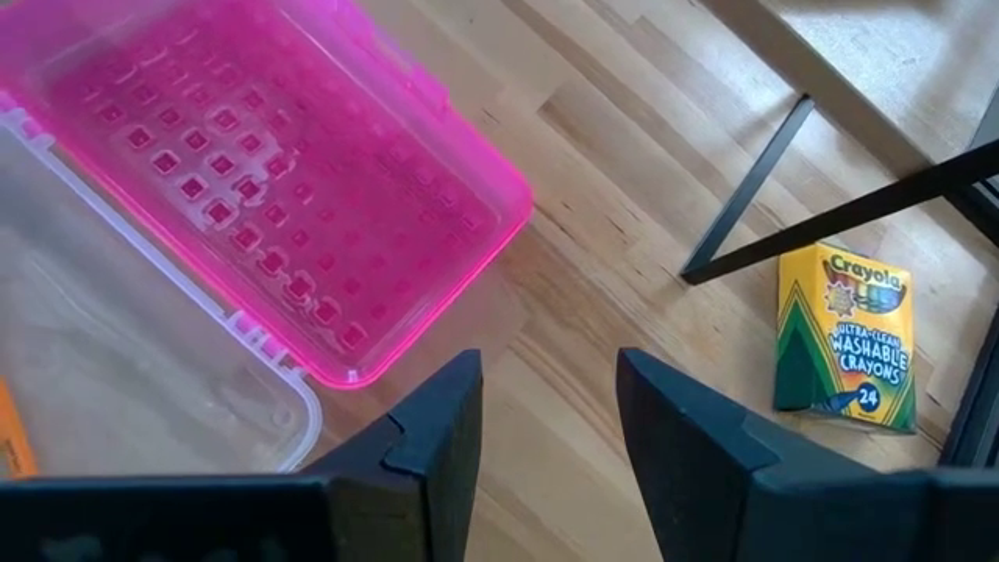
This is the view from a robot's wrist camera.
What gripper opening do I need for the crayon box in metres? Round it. 0.08 m
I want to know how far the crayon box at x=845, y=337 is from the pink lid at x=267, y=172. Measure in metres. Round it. 0.32 m
